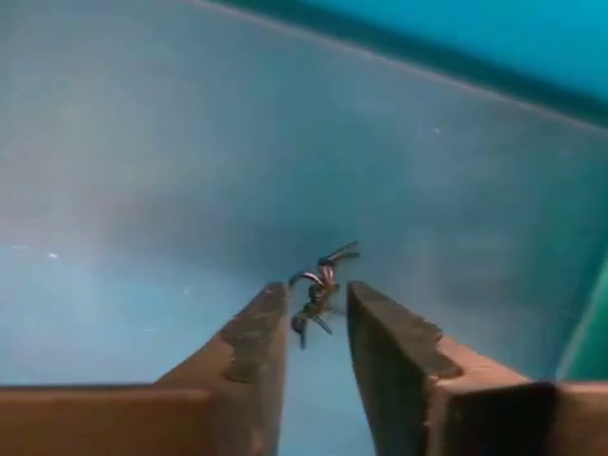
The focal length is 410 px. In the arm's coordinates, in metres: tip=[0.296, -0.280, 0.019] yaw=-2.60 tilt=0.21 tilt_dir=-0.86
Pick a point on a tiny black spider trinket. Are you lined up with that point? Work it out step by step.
Tiny black spider trinket: at (316, 290)
Where the gripper would land: (317, 272)
Error right in the picture ~ 0.000 m
Error up in the picture ~ -0.006 m
Picture right, in the arm's axes = (cos(yaw), sin(yaw)) = (cos(-2.60), sin(-2.60)) = (-0.857, -0.516)
Picture up, in the arm's axes = (-sin(yaw), cos(yaw)) = (0.516, -0.857)
Move = error right * picture right + error up * picture up = 0.000 * (-0.857, -0.516) + (-0.006) * (0.516, -0.857) = (-0.003, 0.005) m
New position = tip + move = (0.296, -0.280) + (-0.003, 0.005) = (0.293, -0.275) m
Distance to move = sqrt((-0.003)**2 + 0.005**2) = 0.006 m
Lined up (within 0.02 m)? 0.006 < 0.02, so yes
